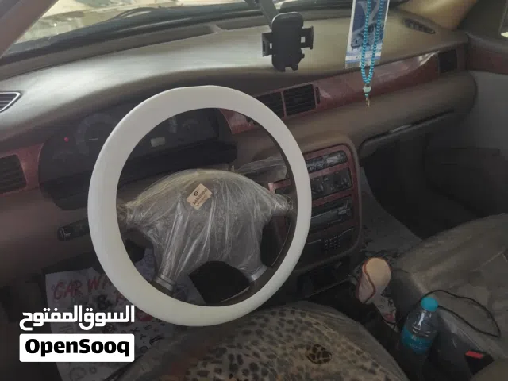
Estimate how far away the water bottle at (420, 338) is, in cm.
97.0
